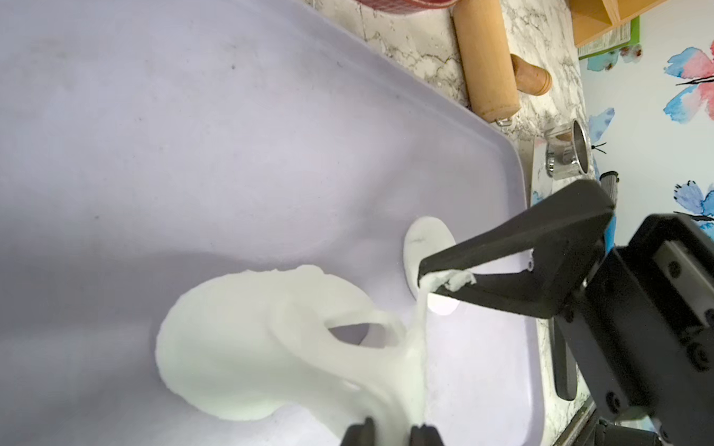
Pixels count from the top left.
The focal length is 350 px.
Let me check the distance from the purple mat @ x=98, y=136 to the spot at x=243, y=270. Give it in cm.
It comes to 6.4 cm.
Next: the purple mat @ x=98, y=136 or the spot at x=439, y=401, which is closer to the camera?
The purple mat @ x=98, y=136, by the look of it.
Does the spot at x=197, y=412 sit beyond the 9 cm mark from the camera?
yes
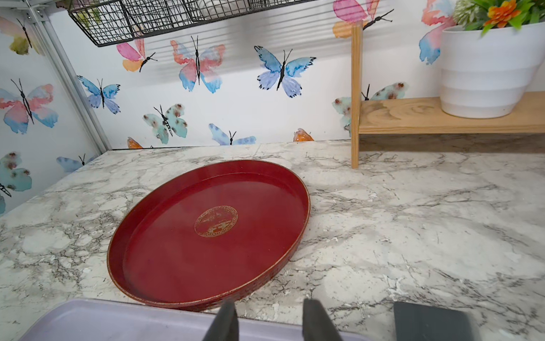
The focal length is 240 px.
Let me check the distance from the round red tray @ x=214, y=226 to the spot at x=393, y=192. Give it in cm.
It comes to 28.8 cm.
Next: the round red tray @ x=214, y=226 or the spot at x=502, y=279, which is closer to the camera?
The spot at x=502, y=279, by the look of it.
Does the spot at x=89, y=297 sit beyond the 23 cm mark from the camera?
yes
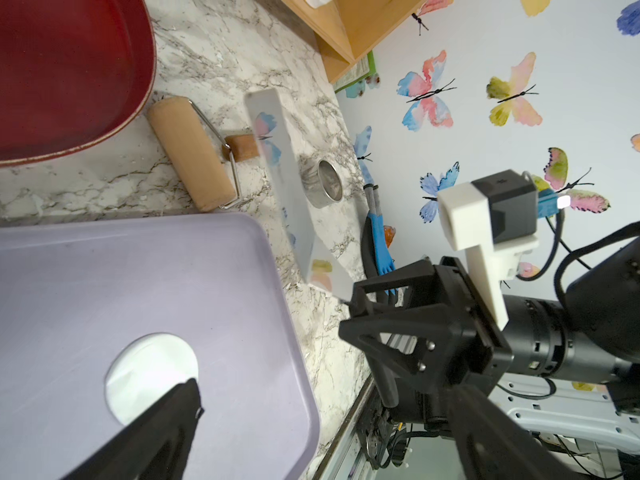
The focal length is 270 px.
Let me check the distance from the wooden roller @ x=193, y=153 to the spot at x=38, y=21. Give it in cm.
It comes to 13.0 cm.
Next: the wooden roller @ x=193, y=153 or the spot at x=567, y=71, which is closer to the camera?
The wooden roller @ x=193, y=153, by the look of it.
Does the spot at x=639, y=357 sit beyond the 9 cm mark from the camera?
yes
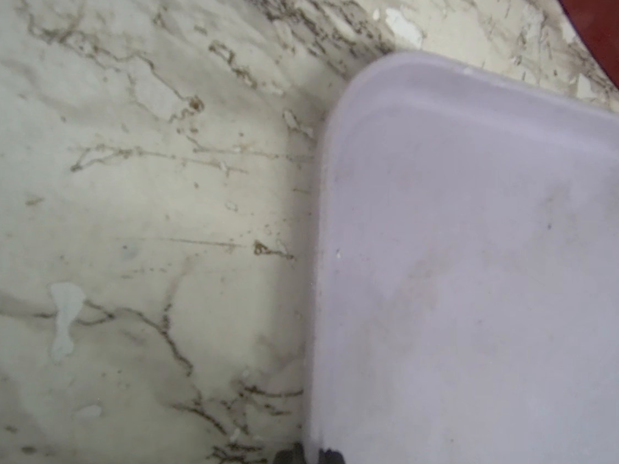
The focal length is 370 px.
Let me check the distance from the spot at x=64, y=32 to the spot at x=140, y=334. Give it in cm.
It comes to 6.9 cm.
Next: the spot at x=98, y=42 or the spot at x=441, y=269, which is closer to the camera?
The spot at x=98, y=42, by the look of it.
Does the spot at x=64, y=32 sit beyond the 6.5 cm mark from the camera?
yes
